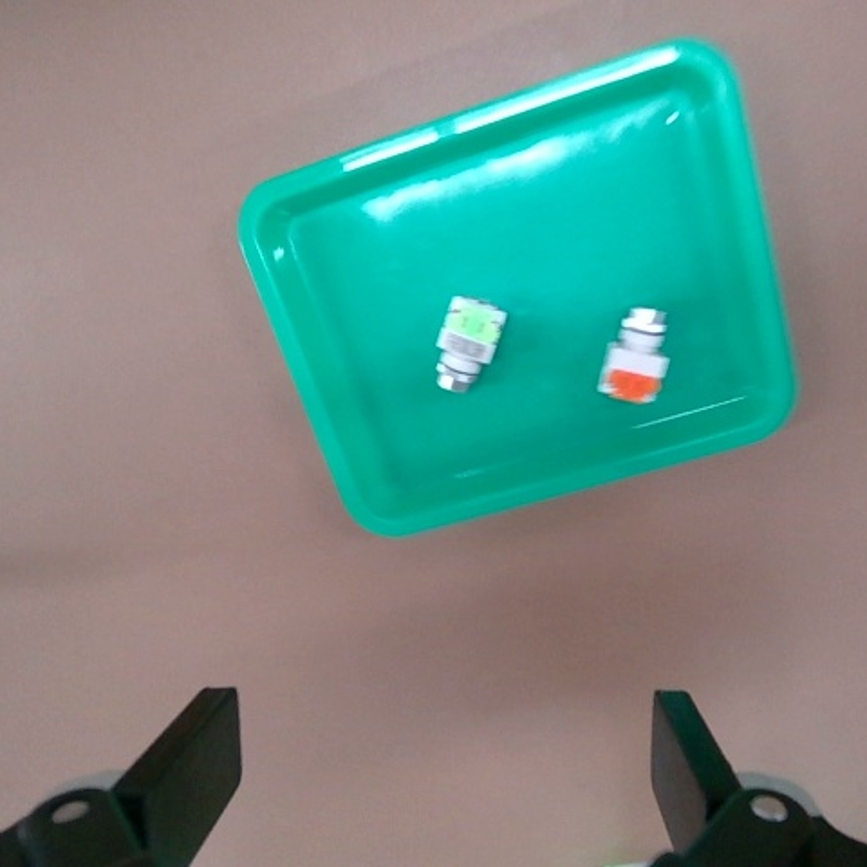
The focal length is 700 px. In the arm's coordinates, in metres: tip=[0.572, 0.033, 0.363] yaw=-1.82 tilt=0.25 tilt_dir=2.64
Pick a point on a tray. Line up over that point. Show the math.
Tray: at (360, 237)
Where the gripper would land: (508, 362)
Error right in the picture: about -0.101 m
Error up in the picture: about 0.090 m
Picture right, in the arm's axes = (cos(yaw), sin(yaw)) = (cos(-1.82), sin(-1.82)) = (-0.247, -0.969)
Picture up, in the arm's axes = (-sin(yaw), cos(yaw)) = (0.969, -0.247)
Move = error right * picture right + error up * picture up = -0.101 * (-0.247, -0.969) + 0.090 * (0.969, -0.247) = (0.112, 0.076) m
Target = tip + move = (0.572, 0.033) + (0.112, 0.076) = (0.684, 0.109) m
Distance to move = sqrt(0.112^2 + 0.076^2) = 0.135 m
Lined up before the move (within 0.02 m)? 0.135 >= 0.02, so no
